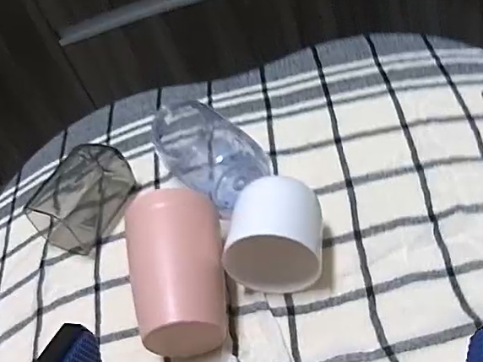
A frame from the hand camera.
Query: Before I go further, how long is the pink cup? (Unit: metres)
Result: 0.119
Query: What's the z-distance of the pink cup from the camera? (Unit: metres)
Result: 0.344
